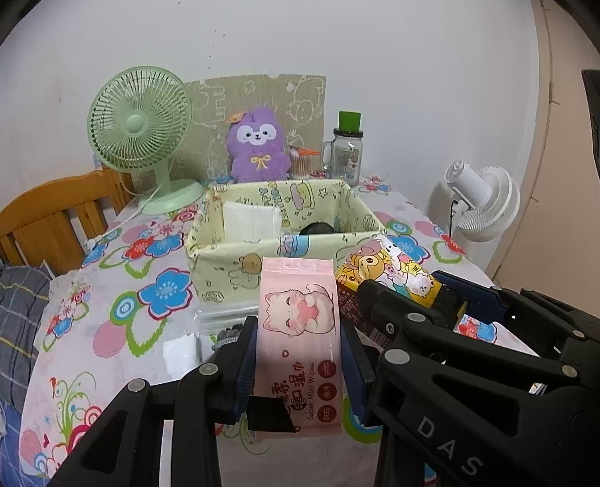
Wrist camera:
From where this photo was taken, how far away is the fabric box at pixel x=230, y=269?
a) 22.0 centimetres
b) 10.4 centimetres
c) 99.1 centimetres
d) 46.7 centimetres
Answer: a
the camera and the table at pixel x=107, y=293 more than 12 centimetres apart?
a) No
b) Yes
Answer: b
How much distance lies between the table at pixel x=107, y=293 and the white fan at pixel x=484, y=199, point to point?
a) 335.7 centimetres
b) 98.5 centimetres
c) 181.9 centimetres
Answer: b
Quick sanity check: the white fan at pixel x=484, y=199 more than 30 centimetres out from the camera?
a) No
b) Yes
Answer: b
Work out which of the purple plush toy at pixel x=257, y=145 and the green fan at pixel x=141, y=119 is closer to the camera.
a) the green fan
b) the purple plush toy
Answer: a
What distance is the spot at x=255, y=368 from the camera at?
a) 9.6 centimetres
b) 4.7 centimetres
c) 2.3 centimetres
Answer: a
